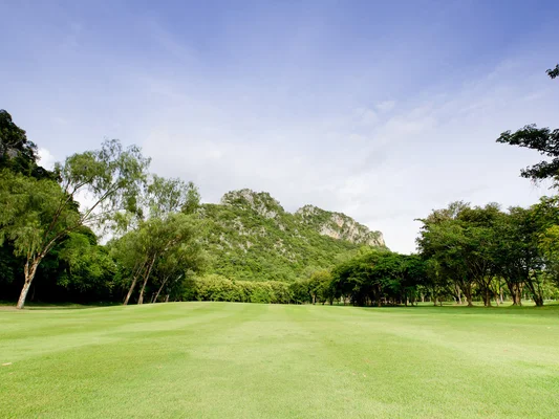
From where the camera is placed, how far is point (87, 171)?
26689 millimetres

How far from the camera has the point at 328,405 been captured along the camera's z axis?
149 inches

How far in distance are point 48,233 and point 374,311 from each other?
31.1 metres

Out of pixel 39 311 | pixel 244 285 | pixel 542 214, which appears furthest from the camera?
pixel 244 285

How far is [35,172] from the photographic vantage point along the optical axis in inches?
1975

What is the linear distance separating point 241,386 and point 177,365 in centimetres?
185

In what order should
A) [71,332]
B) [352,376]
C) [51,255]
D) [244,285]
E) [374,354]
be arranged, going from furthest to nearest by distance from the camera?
[244,285] → [51,255] → [71,332] → [374,354] → [352,376]

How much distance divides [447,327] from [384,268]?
1419 inches

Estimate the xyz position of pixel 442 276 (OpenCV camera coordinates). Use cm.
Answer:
(2239, 918, 4066)

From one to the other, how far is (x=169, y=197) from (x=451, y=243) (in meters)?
35.6

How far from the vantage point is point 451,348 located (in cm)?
739

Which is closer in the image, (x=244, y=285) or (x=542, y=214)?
(x=542, y=214)

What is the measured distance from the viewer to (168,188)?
131 ft

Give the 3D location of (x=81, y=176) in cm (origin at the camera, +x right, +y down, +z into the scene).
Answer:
(-1782, -296, 2674)

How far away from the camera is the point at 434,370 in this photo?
533 cm

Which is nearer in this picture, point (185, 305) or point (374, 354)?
point (374, 354)

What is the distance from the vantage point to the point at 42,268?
3402 cm

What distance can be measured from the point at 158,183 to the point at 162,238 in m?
7.31

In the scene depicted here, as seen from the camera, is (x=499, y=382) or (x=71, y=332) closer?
(x=499, y=382)

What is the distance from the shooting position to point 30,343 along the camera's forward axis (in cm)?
784

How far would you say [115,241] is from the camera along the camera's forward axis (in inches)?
1350

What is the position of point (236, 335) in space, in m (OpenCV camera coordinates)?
(-1.44, 4.24, 9.93)

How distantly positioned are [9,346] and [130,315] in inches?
461
